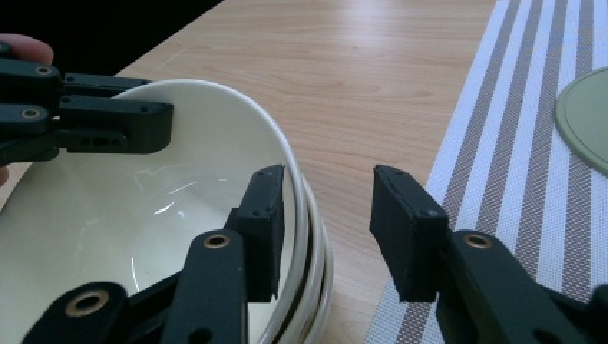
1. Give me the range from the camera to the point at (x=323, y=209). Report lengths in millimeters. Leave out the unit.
232
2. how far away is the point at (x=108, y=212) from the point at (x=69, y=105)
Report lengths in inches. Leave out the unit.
3
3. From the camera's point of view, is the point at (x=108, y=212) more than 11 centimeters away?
yes
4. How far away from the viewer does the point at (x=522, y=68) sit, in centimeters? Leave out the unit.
29
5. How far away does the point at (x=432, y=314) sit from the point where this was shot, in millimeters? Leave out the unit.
169
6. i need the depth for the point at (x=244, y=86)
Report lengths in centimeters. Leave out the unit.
38
